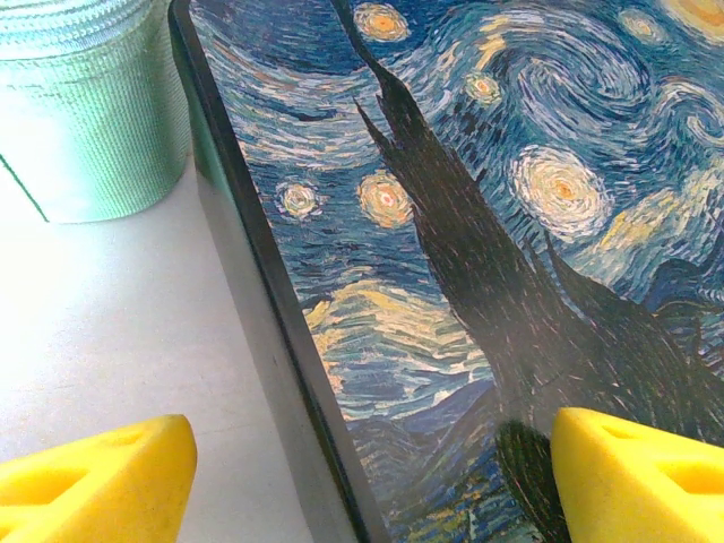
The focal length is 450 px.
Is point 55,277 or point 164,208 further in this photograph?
point 164,208

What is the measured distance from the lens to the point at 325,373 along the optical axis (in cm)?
9.0

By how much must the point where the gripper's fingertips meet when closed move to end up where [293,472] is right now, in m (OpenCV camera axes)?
(-0.026, 0.035, 0.061)

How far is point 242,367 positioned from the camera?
166mm

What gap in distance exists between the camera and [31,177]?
0.464 feet

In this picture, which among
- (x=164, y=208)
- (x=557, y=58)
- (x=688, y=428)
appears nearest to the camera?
(x=688, y=428)

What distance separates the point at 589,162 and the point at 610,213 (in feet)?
0.06

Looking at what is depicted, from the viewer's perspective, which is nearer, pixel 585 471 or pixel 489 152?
pixel 585 471

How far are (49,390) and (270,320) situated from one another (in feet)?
0.34

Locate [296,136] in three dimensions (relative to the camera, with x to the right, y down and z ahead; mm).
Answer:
(-16, -33, 110)

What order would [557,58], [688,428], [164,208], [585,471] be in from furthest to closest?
[164,208] > [557,58] > [688,428] > [585,471]

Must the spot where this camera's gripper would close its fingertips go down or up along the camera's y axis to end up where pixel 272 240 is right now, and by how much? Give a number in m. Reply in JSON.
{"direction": "up", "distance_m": 0.042}

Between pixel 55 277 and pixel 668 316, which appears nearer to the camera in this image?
pixel 668 316

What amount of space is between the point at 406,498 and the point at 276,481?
0.285 feet

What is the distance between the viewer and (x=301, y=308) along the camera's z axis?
0.304 feet

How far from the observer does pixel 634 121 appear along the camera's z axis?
14.5cm

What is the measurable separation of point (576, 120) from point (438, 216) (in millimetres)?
65

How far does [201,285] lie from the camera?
0.570 feet

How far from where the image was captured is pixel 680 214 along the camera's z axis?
0.435ft

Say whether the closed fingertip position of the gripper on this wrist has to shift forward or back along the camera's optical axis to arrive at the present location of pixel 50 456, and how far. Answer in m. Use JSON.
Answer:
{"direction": "back", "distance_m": 0.021}

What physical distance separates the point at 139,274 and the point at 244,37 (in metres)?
0.10

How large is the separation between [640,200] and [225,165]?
118 millimetres

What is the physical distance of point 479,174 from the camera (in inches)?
4.70

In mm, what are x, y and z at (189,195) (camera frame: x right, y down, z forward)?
(-73, -32, 188)

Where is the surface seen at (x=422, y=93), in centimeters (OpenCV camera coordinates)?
(1.7, -5.0, 12.6)

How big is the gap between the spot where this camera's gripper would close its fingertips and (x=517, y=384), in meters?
0.03

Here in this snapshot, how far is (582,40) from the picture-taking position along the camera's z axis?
0.513ft
